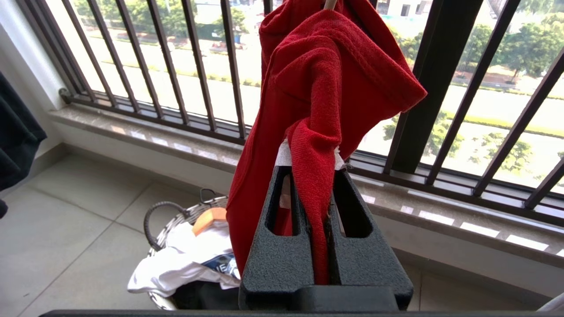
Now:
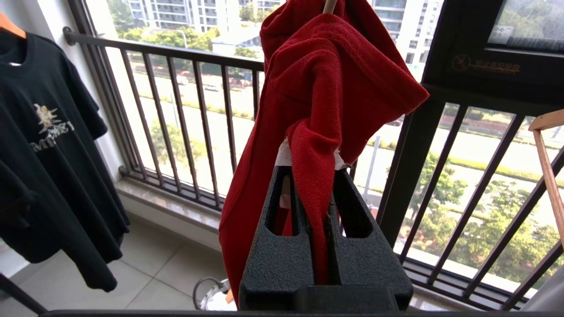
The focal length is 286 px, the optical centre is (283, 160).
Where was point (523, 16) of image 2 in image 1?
out of view
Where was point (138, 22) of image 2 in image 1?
out of view
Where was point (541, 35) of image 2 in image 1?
out of view
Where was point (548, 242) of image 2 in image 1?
out of view
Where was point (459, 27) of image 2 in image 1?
out of view
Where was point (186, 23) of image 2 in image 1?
out of view
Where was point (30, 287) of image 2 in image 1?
hidden
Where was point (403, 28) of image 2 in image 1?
out of view
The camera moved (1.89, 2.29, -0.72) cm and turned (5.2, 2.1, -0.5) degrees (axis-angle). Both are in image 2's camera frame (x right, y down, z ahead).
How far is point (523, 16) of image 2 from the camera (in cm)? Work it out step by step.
Match in image 1: out of view, so can't triangulate
Depth ≈ 65.7 cm
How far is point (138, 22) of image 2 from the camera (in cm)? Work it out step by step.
Match in image 1: out of view, so can't triangulate
Depth ≈ 121.0 cm
